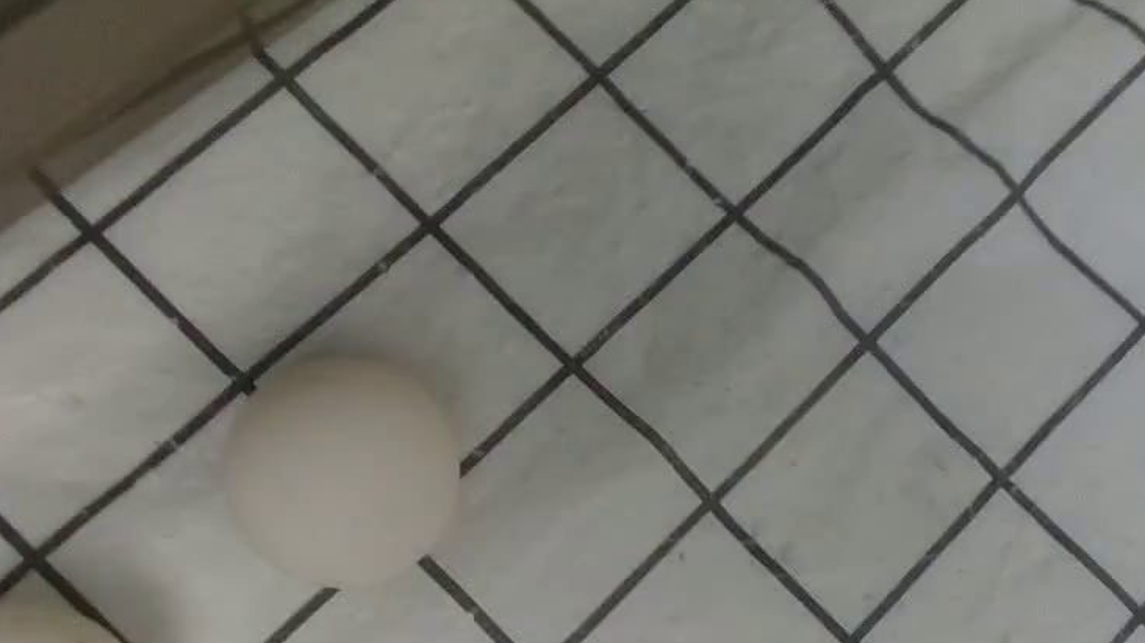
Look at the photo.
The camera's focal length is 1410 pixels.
Operator: Give your best guess for how wide the ball @ x=343, y=441 is. (Unit: centimeters) Roughly is fine. Number only.
Robot: 4
Operator: What is the distance between the camera and the ball @ x=343, y=441 in centimeters? Roughly is fine. Number only.
Robot: 24
